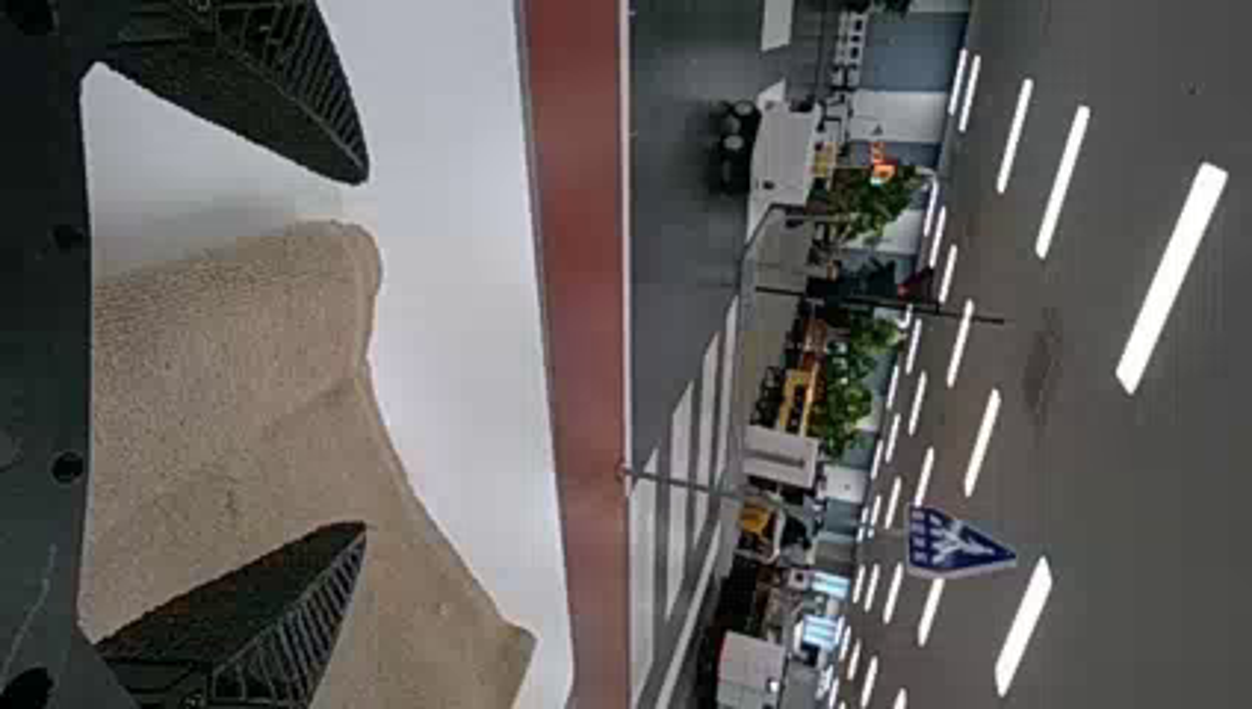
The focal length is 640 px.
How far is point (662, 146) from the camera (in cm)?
365.3
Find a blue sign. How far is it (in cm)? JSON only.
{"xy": [955, 553], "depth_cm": 293.9}
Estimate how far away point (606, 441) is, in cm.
352.2
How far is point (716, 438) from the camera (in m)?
6.463
